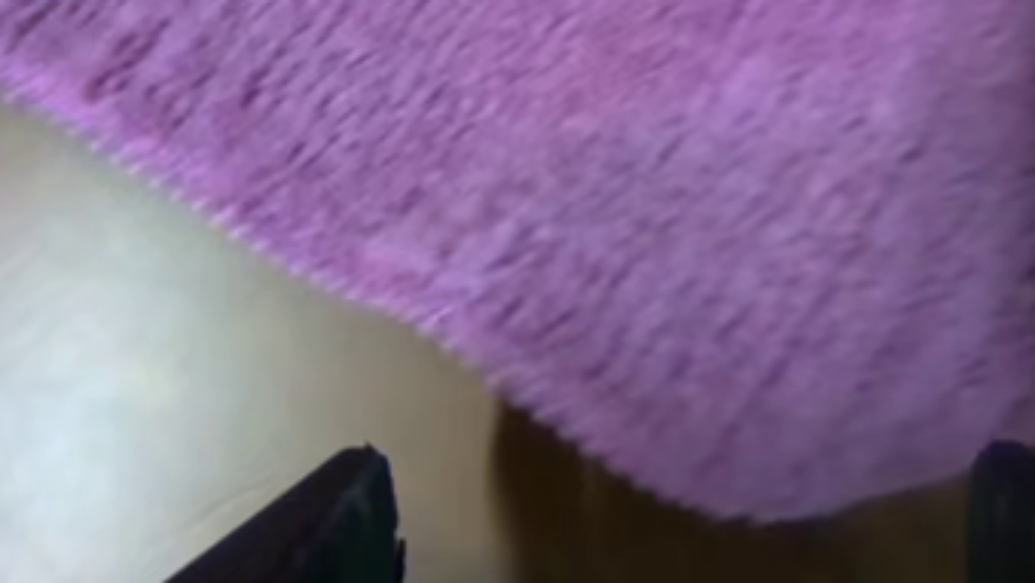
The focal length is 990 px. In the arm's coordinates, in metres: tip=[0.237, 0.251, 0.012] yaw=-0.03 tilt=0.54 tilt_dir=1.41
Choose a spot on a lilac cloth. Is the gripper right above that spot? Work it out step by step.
Lilac cloth: pixel (883, 22)
Spot straight below the gripper: (652, 476)
Error right in the picture ≈ 0.028 m
Error up in the picture ≈ 0.055 m
Picture right, in the arm's axes = (cos(yaw), sin(yaw)) = (cos(-0.03), sin(-0.03)) = (1.000, -0.030)
Picture up, in the arm's axes = (-sin(yaw), cos(yaw)) = (0.030, 1.000)
Move = error right × picture right + error up × picture up = 0.028 × (1.000, -0.030) + 0.055 × (0.030, 1.000) = (0.030, 0.054) m
Target = tip + move = (0.237, 0.251) + (0.030, 0.054) = (0.267, 0.305) m
Distance to move = √(0.030² + 0.054²) = 0.062 m
Lined up (within 0.02 m)? 0.062 ≥ 0.02, so no
